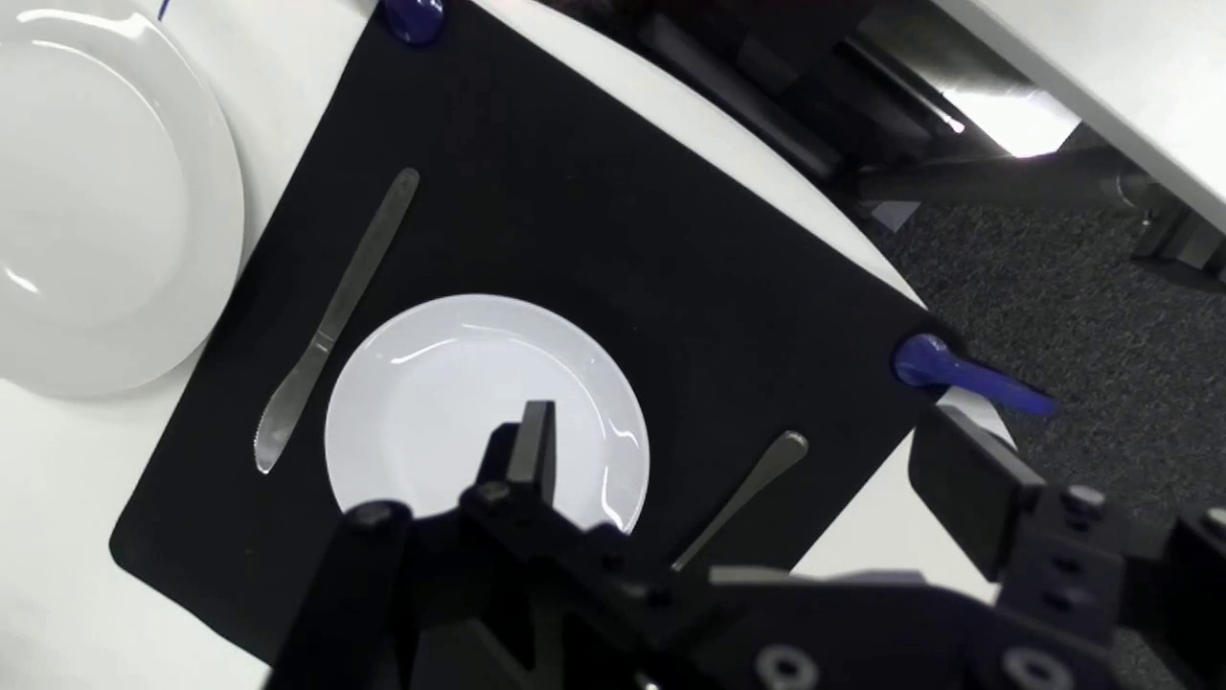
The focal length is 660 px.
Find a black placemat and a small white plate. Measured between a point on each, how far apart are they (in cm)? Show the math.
Black placemat: pixel (613, 220), depth ~ 36.1 cm
Small white plate: pixel (412, 413), depth ~ 39.1 cm
Offset across the image ~ 16.2 cm
Depth offset = 39.1 - 36.1 = 3.0 cm
Distance = sqrt(offset across the image**2 + depth offset**2) = sqrt(16.2**2 + 3.0**2) = 16.5 cm
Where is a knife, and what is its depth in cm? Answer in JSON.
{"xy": [334, 322], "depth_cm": 38.9}
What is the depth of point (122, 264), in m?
0.391
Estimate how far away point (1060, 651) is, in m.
0.072
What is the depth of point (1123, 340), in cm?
106.8
